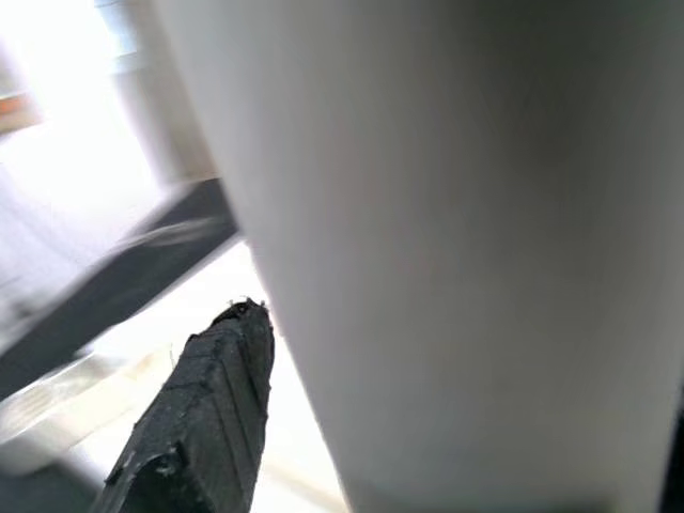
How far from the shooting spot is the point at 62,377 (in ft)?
0.94

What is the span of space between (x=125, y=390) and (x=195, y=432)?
0.25 meters

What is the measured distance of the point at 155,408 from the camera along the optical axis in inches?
2.45

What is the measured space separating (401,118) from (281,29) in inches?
0.57

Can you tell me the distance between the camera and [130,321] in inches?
13.04

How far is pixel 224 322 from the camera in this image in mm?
93

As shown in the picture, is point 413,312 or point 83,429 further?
point 83,429

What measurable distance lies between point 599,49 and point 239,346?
0.225 feet

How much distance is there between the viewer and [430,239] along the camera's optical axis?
0.05 metres

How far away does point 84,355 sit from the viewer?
0.30 meters

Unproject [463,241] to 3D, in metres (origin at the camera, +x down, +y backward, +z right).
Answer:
(-0.001, -0.045, 0.013)

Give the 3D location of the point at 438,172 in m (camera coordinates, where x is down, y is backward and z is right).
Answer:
(-0.008, -0.043, 0.009)

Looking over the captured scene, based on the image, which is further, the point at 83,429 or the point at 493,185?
the point at 83,429

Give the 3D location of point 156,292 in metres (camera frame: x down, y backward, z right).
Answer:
(0.038, -0.395, -0.170)

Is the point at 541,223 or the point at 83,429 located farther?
the point at 83,429

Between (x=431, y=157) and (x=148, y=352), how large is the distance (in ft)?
0.98

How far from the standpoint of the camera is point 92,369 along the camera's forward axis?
0.29m

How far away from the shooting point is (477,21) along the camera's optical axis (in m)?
0.04

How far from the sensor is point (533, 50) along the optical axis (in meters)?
0.04

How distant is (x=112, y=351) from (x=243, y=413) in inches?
10.76
